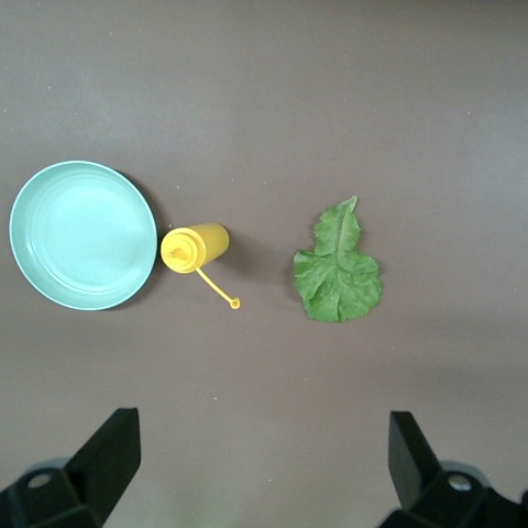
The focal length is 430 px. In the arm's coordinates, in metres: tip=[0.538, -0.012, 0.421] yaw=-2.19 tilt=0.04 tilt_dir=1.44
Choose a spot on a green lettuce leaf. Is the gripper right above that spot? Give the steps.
Green lettuce leaf: pixel (336, 277)
Where the gripper would land: (296, 268)
Gap right in the picture ≈ 0.053 m
Gap up in the picture ≈ -0.012 m
Picture right, in the arm's axes = (cos(yaw), sin(yaw)) = (cos(-2.19), sin(-2.19)) = (-0.580, -0.814)
Picture up, in the arm's axes = (-sin(yaw), cos(yaw)) = (0.814, -0.580)
Move = gap right * picture right + gap up * picture up = 0.053 * (-0.580, -0.814) + (-0.012) * (0.814, -0.580) = (-0.041, -0.036) m
New position = tip + move = (0.538, -0.012) + (-0.041, -0.036) = (0.497, -0.048) m
Distance to move = sqrt((-0.041)^2 + (-0.036)^2) = 0.055 m
Lined up (within 0.02 m)? 0.055 >= 0.02, so no
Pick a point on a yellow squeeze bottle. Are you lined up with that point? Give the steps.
Yellow squeeze bottle: pixel (189, 248)
Where the gripper would land: (296, 268)
Gap right in the picture ≈ -0.103 m
Gap up in the picture ≈ 0.042 m
Picture right, in the arm's axes = (cos(yaw), sin(yaw)) = (cos(-2.19), sin(-2.19)) = (-0.580, -0.814)
Picture up, in the arm's axes = (-sin(yaw), cos(yaw)) = (0.814, -0.580)
Move = gap right * picture right + gap up * picture up = -0.103 * (-0.580, -0.814) + 0.042 * (0.814, -0.580) = (0.094, 0.059) m
New position = tip + move = (0.538, -0.012) + (0.094, 0.059) = (0.632, 0.047) m
Distance to move = sqrt(0.094^2 + 0.059^2) = 0.111 m
Lined up (within 0.02 m)? 0.111 >= 0.02, so no
